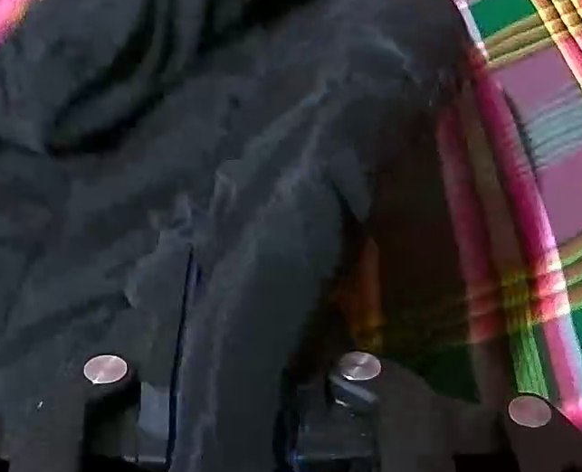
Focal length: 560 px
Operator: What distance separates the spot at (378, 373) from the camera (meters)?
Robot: Estimated at 0.089 m.
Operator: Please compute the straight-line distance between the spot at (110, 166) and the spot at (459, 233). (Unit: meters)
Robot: The distance is about 0.220 m.
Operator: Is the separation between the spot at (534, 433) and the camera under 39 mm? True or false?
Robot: false
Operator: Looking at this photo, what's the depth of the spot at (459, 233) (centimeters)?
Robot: Depth: 23.0 cm.
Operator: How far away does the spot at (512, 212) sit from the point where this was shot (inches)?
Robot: Close to 8.7 in.
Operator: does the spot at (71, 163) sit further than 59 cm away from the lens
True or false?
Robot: false
